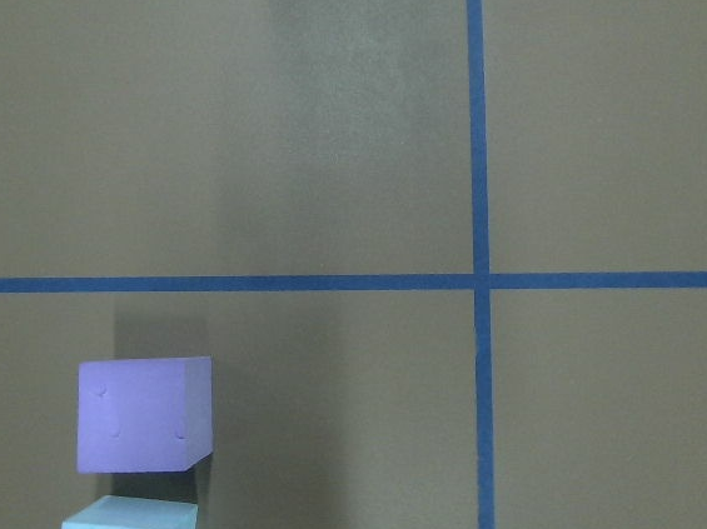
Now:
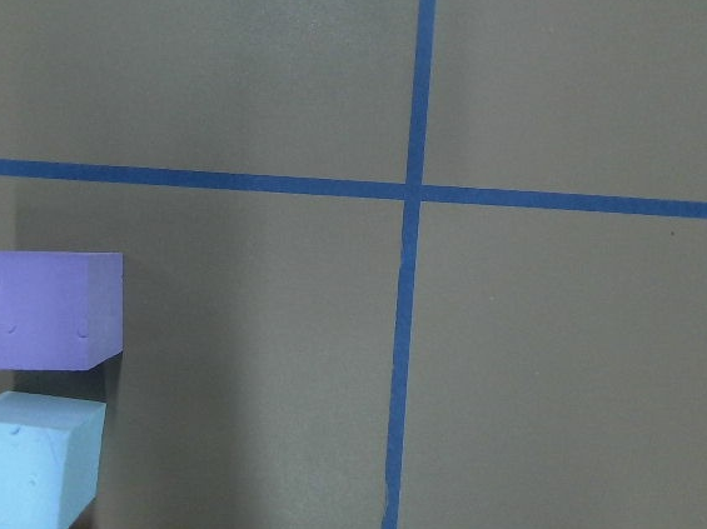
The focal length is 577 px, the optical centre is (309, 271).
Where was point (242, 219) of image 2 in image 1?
[319, 317]
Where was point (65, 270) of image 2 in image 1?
[164, 376]
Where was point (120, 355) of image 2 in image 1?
[211, 456]
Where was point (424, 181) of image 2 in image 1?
[492, 270]
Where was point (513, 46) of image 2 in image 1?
[564, 140]
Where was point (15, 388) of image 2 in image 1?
[114, 492]
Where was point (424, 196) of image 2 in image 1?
[493, 284]
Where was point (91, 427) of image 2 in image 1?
[186, 528]
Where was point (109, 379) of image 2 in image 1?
[199, 480]
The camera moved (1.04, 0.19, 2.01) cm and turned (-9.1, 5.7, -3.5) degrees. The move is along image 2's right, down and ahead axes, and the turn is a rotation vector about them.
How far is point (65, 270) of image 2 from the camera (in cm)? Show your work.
In image 1: (164, 376)
Lens distortion: small
Without the rotation = (164, 376) rotated by (9.1, -5.7, 3.5) degrees = (100, 274)
Disparity in x = 100 − 65 = 35 px
Pixels from centre = 100 − 309 = -209 px
Depth = (focal length × move right − pixels from centre × move ahead) ÷ disparity = (577 × 1.04 − (-209) × 2.01) ÷ 35 = (600.08 − (-420.09)) ÷ 35 = 1020.17 ÷ 35 = 29.1 cm
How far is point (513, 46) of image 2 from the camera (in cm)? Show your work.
In image 1: (564, 140)
Lens distortion: small
Without the rotation = (564, 140) rotated by (9.1, -5.7, 3.5) degrees = (518, 61)
Disparity in y = 61 − 46 = 15 px
Pixels from centre = 61 − 271 = -210 px
Depth = (focal length × move down − pixels from centre × move ahead) ÷ disparity = (577 × 0.19 − (-210) × 2.01) ÷ 15 = (109.63 − (-422.1)) ÷ 15 = 531.73 ÷ 15 = 35.4 cm
